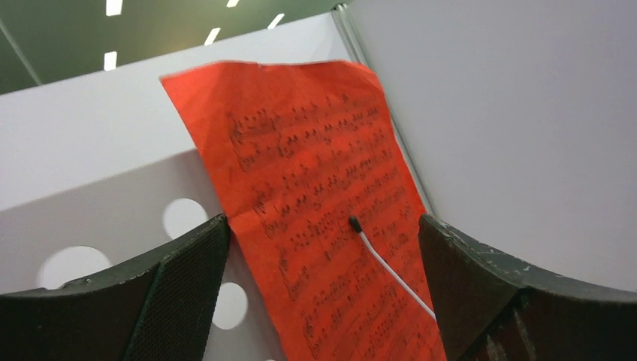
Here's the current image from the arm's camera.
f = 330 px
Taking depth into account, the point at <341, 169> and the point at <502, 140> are 605 millimetres apart.
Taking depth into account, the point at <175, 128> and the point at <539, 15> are 677 millimetres apart.
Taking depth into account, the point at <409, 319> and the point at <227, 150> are 191 millimetres apart.
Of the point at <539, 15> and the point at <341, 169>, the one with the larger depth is the point at <539, 15>.
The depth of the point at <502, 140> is 700 millimetres.
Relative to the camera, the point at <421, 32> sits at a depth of 720 millimetres.
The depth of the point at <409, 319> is 250 millimetres.
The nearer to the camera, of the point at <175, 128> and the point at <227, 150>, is the point at <227, 150>.
